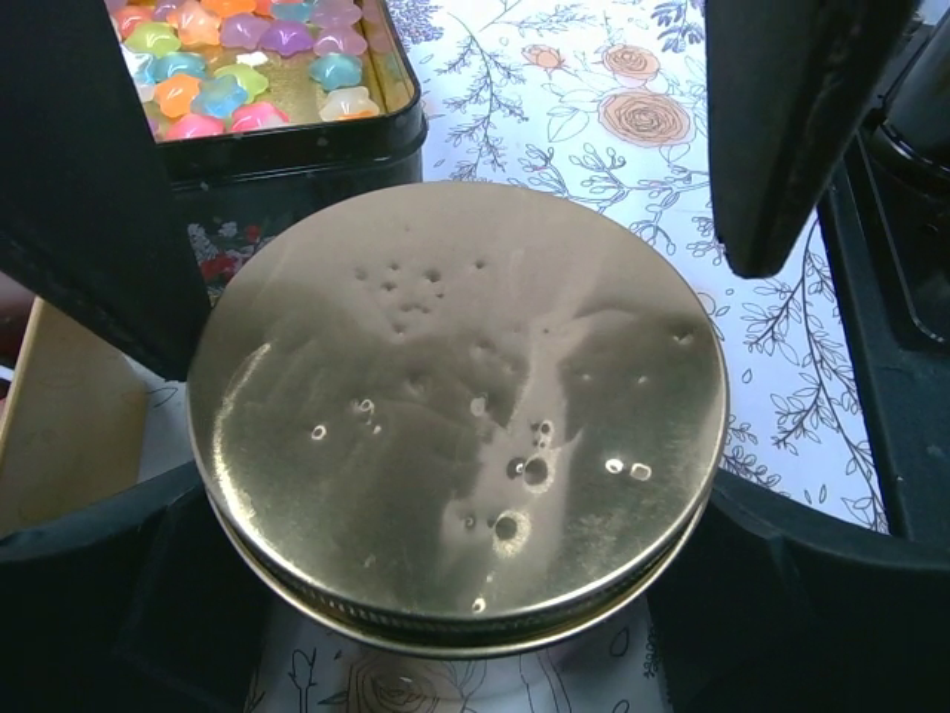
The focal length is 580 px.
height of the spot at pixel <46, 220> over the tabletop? 0.091 m.
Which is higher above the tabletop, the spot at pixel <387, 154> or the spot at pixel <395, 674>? The spot at pixel <387, 154>.
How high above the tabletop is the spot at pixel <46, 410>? 0.041 m.
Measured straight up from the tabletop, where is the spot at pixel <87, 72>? 0.094 m.
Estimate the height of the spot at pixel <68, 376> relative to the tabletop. 0.037 m.
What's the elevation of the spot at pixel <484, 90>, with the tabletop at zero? 0.000 m.
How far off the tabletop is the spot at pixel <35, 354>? 0.049 m.
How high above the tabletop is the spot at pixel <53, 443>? 0.036 m.
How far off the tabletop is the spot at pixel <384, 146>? 0.048 m.
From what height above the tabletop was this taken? 0.143 m.
